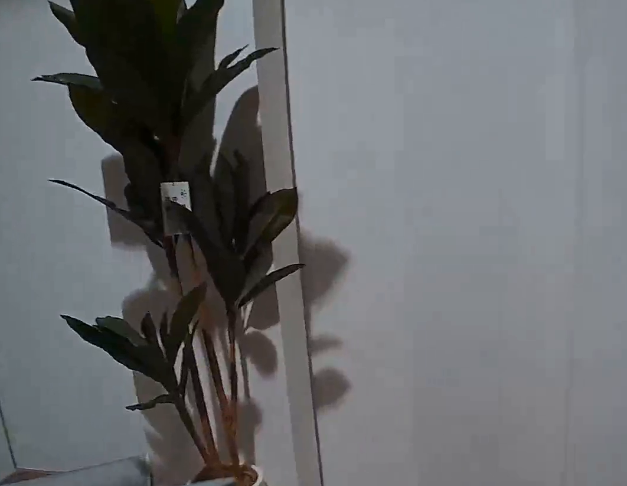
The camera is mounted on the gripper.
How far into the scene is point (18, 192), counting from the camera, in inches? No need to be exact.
80in

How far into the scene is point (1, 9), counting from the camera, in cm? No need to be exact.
198cm

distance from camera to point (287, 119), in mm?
1687mm

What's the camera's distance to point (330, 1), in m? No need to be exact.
1.64m

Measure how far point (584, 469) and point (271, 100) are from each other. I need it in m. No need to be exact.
1.30m

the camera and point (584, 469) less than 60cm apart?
No

